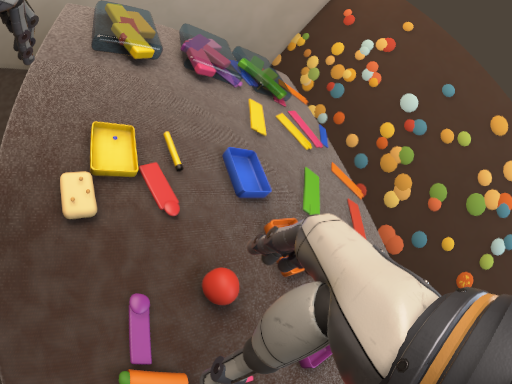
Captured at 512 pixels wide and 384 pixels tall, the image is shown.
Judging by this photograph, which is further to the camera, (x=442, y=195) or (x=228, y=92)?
(x=442, y=195)

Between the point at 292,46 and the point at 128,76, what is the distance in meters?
1.629

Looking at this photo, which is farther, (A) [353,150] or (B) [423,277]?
(A) [353,150]

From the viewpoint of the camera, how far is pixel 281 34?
176.0cm

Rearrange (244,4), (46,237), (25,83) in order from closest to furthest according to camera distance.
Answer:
(46,237) → (25,83) → (244,4)

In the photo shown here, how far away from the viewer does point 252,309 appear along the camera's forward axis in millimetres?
484

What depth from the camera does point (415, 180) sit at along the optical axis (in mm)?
1197

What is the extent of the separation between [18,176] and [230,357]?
47.3 centimetres

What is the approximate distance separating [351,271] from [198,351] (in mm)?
400

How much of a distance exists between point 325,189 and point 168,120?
617mm

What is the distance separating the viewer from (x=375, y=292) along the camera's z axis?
2.78 inches

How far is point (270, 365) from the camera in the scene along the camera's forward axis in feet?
0.318

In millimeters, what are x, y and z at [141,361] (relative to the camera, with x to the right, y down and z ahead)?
(-175, 259, 300)

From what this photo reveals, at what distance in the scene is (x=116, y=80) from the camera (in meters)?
0.583

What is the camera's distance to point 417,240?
1.170 metres

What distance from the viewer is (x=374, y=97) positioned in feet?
4.483

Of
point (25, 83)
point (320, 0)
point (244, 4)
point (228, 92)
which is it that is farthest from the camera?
point (320, 0)

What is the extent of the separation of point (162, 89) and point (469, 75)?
4.837ft

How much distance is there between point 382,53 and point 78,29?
1.600 m

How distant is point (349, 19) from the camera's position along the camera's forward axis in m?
1.433

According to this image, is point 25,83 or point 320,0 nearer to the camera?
point 25,83

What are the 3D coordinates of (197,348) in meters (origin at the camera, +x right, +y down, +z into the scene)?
(-0.101, 0.270, 0.373)

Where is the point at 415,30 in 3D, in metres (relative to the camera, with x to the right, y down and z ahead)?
(0.970, -0.983, 1.109)
